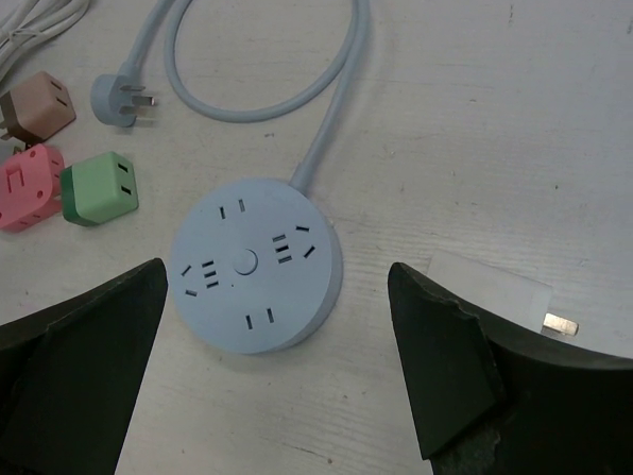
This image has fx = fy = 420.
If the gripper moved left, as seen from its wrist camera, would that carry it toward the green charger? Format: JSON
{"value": "yes"}
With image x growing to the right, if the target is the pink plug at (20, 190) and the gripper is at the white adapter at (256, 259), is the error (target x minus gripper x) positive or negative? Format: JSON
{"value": "negative"}
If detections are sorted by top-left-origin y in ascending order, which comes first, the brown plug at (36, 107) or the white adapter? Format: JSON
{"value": "the brown plug"}
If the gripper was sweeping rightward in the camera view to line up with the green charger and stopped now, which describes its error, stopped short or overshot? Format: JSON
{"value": "overshot"}
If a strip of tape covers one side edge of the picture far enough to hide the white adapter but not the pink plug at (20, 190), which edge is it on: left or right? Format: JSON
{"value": "right"}
